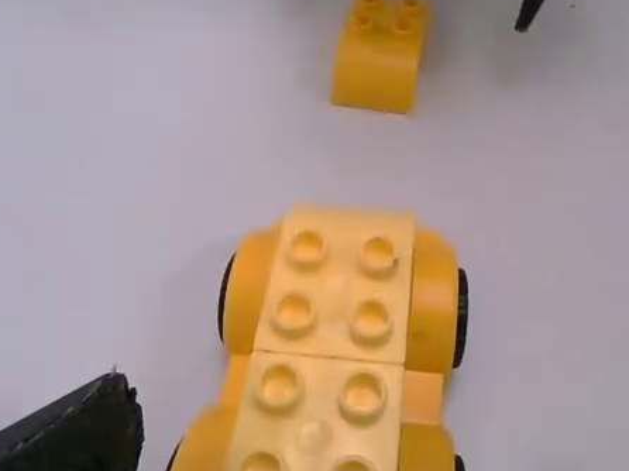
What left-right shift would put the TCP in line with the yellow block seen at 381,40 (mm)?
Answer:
6 left
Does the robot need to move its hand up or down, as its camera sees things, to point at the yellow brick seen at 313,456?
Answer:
down
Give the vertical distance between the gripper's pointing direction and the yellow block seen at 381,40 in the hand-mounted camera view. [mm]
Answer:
39 up
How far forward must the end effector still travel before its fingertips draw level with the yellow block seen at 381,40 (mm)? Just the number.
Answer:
140
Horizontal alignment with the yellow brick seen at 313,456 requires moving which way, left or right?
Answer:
left
